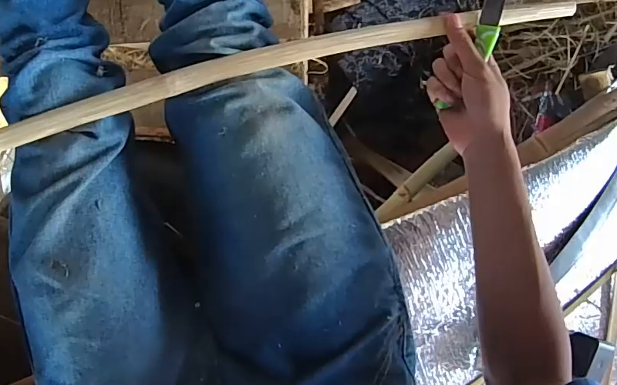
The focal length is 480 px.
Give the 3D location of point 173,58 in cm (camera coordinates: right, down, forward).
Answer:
(-11.9, -12.1, 40.1)

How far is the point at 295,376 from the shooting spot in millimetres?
332

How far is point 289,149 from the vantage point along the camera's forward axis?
378 millimetres

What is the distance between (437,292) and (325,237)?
21.1 centimetres

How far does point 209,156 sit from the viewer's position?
0.373 meters

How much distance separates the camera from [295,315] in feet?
1.139

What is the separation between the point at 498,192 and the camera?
39.0cm

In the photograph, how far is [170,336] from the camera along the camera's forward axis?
13.81 inches

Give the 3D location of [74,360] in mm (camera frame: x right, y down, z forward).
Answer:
(-173, 128, 309)

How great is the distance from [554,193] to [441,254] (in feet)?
0.594

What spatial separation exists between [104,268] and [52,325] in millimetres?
63

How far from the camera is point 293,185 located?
1.213ft

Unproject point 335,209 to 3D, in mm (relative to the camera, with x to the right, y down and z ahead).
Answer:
(22, 13, 382)

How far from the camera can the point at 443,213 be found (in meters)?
0.519

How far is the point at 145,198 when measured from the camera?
0.395m

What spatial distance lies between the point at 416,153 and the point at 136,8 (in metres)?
0.602
